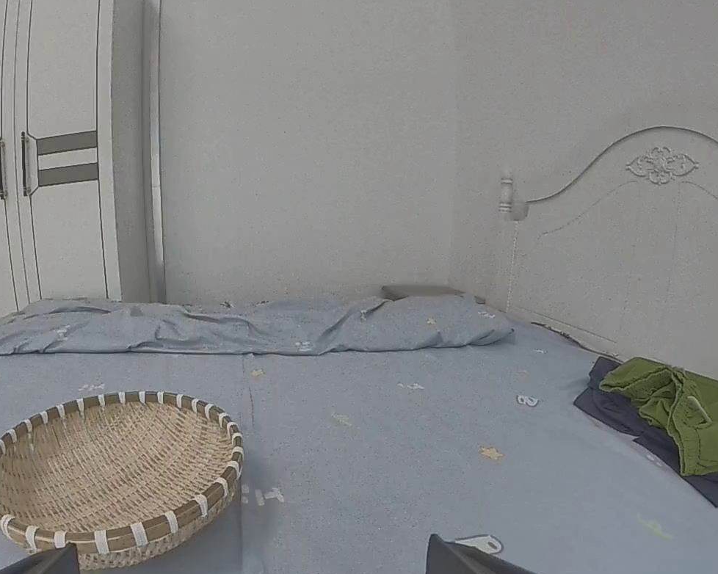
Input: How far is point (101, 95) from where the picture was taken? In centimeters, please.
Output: 111.5 cm
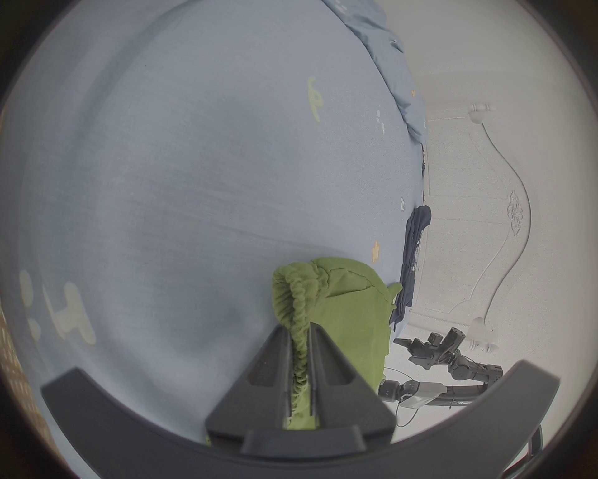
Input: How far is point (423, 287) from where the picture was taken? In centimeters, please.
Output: 73.3 cm
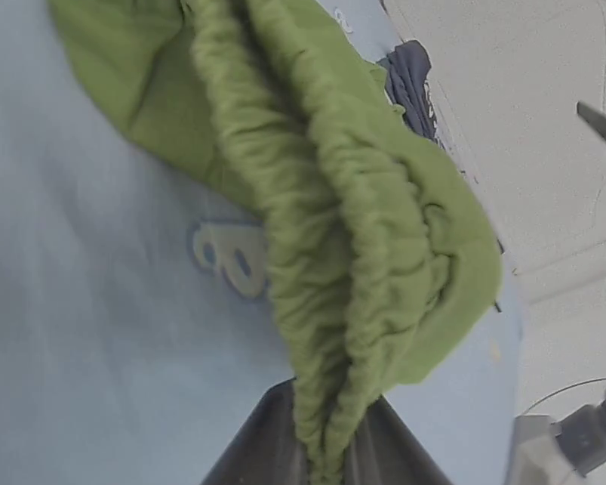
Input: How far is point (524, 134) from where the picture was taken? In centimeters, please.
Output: 82.6 cm
